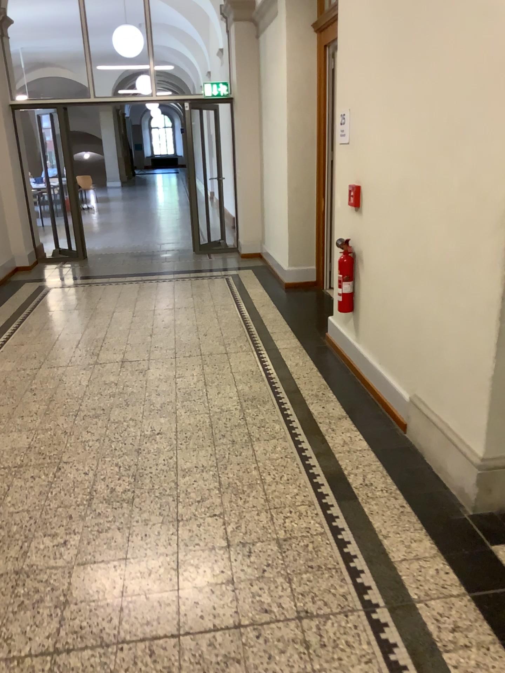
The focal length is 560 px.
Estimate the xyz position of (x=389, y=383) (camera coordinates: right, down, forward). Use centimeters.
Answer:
(82, 33, 332)

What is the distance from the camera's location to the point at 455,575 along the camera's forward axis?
202cm

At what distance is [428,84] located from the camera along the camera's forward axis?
2512mm

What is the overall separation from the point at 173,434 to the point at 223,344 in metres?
1.45

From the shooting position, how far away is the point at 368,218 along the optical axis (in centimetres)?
351

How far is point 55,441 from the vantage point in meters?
3.10

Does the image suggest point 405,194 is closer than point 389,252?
Yes

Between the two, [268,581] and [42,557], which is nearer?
[268,581]

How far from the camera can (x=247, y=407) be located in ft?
11.3

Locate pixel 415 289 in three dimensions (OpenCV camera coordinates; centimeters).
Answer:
(84, -20, 286)

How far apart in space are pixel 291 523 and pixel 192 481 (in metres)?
0.57

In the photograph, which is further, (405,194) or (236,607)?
(405,194)

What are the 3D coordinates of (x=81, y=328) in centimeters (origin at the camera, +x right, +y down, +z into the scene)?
(-150, 0, 493)

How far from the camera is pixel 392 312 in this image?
3.22 meters

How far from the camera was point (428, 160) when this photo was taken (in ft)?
8.51

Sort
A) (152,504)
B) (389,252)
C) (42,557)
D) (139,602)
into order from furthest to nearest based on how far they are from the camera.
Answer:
(389,252) → (152,504) → (42,557) → (139,602)

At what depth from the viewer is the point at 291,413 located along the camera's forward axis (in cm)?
336

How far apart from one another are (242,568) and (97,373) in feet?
7.41

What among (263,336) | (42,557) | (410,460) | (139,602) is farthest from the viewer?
(263,336)

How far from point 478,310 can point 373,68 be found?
1696mm

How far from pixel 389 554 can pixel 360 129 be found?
2.55m

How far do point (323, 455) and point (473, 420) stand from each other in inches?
32.1

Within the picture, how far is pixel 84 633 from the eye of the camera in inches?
72.7
